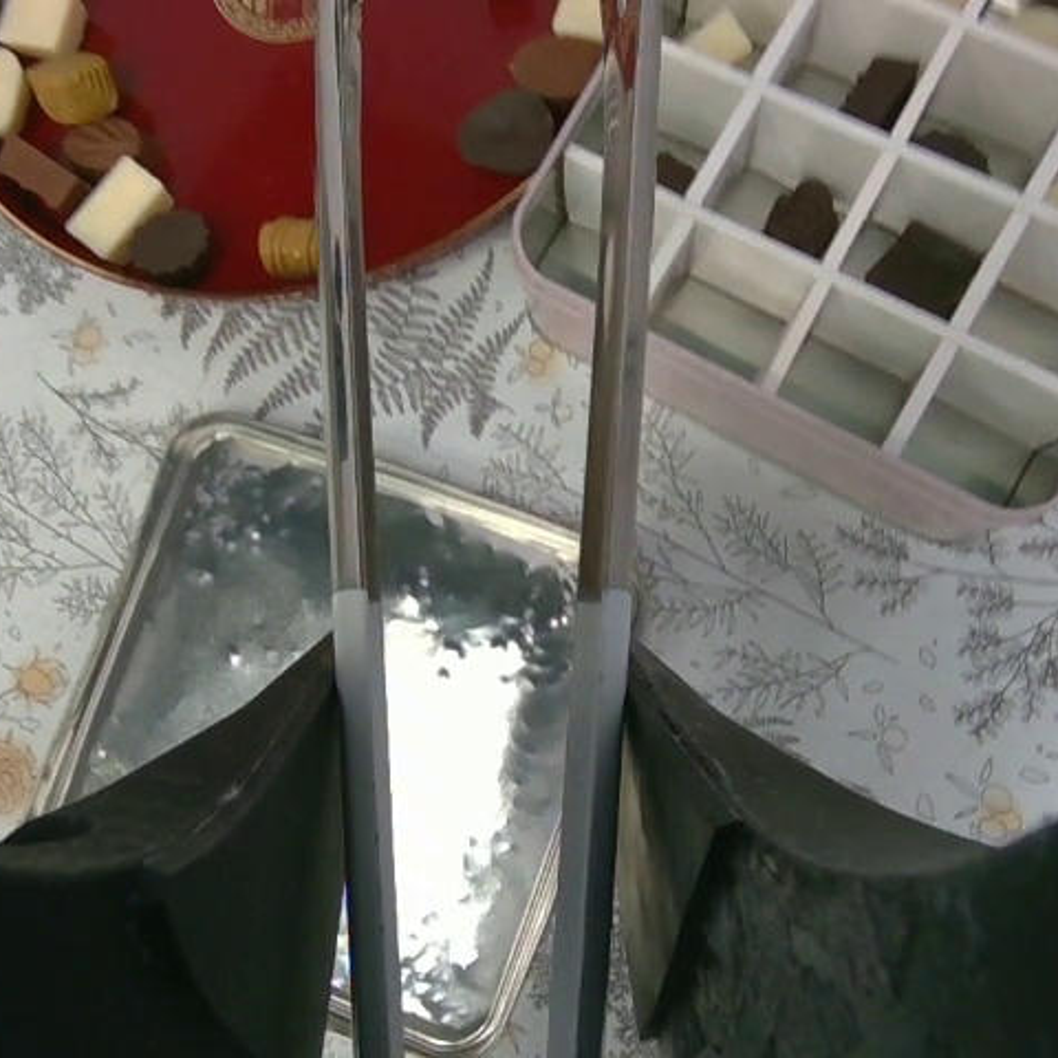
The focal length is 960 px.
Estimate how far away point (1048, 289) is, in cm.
30.6
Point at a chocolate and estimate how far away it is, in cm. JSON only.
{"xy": [508, 133], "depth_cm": 33.7}
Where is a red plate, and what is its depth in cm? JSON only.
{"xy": [214, 78], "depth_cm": 37.5}
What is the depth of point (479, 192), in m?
0.348
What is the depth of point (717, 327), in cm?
33.4
